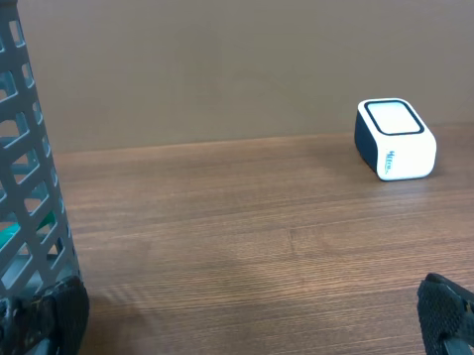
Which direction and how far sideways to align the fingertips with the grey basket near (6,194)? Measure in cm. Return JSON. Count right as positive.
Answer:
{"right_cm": -14.7}
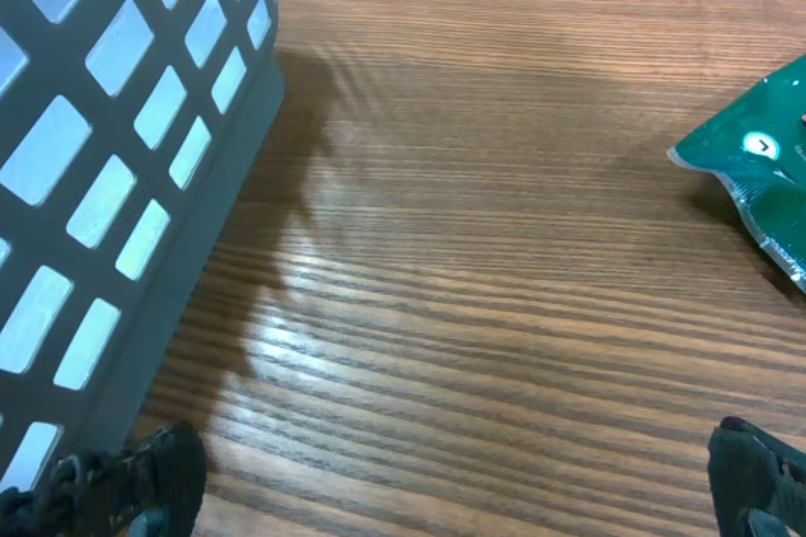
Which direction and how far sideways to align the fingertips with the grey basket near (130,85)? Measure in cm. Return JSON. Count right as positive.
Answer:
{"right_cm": -9.3}
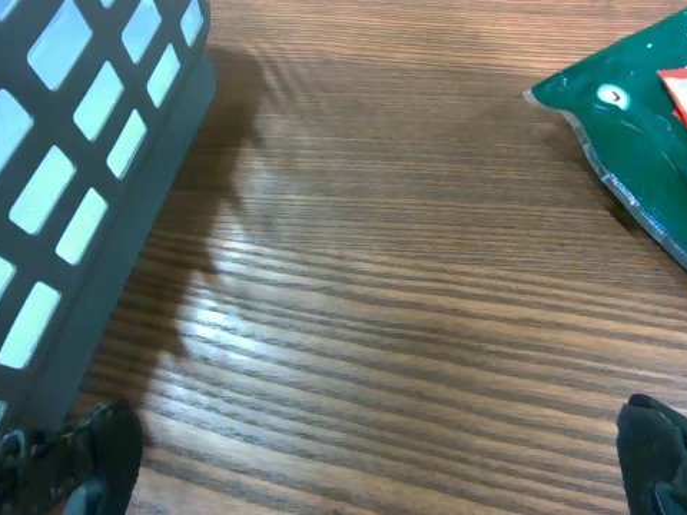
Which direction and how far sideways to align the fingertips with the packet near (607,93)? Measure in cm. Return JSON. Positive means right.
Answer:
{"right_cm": 10.4}
